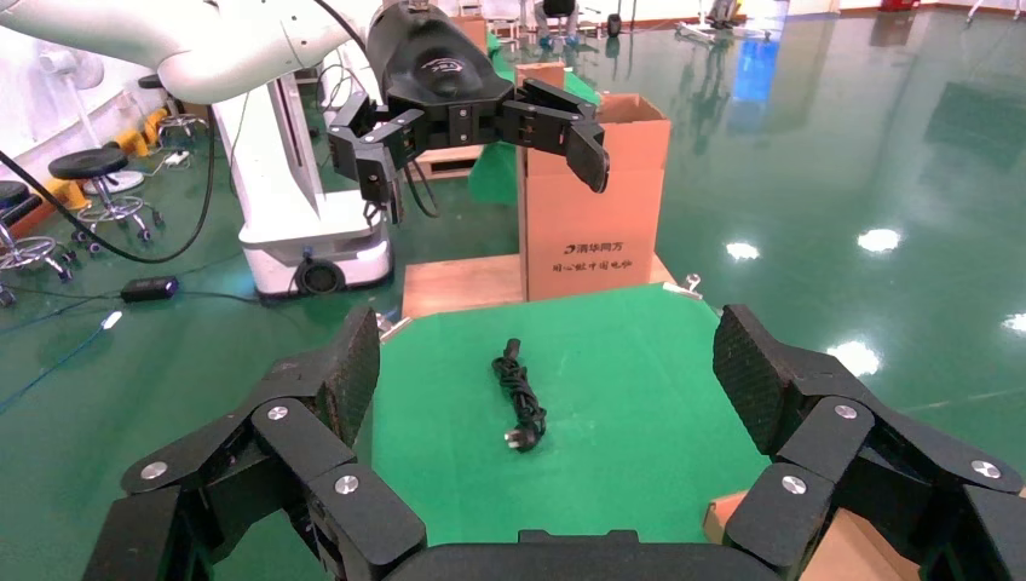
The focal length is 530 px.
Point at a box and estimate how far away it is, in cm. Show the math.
Location: (586, 229)
Opposite edges: (519, 197), (661, 197)
Apparent span = 661 - 519 = 142 px
Physical span: about 41.7 cm
Depth = focal length * physical span / apparent span = 530 * 41.7 / 142 = 155.6 cm
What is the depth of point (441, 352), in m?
0.870
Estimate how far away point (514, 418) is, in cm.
74.6
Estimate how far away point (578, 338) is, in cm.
88.8
